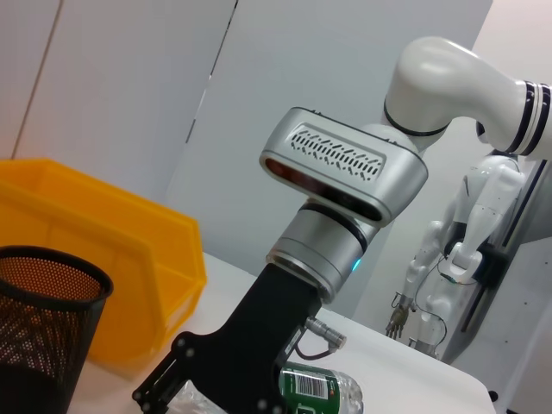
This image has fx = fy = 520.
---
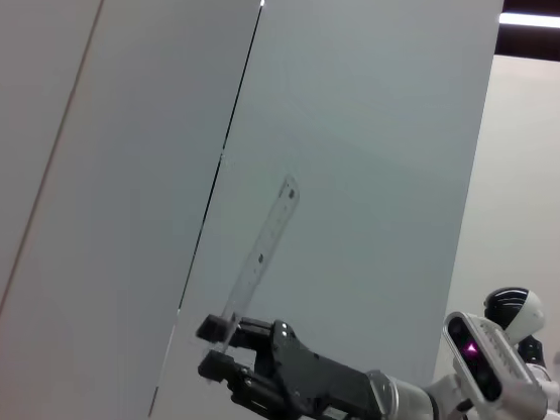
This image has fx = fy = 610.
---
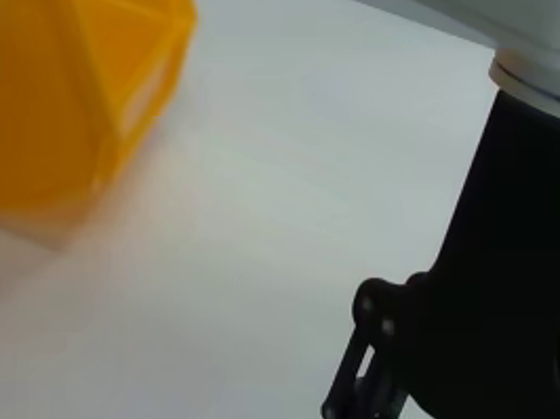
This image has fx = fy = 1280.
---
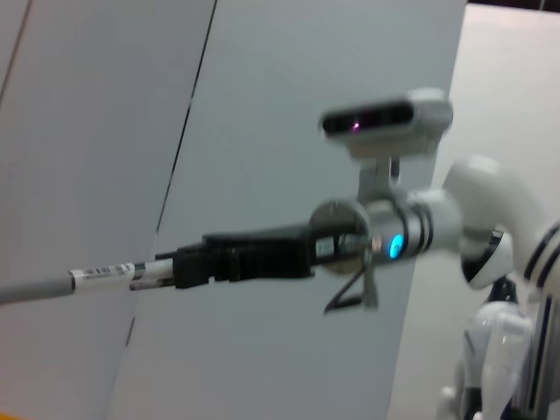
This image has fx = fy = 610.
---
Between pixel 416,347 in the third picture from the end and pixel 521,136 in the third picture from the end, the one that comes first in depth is pixel 416,347 in the third picture from the end.
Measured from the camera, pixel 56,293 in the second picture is 62 cm away.
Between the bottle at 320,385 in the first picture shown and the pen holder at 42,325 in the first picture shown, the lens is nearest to the pen holder.
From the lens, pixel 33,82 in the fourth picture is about 57 cm away.
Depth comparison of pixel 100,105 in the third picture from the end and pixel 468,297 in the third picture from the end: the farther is pixel 468,297 in the third picture from the end.
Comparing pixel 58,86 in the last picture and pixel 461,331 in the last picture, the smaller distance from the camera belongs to pixel 58,86 in the last picture.
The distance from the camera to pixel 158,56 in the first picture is 72 cm.
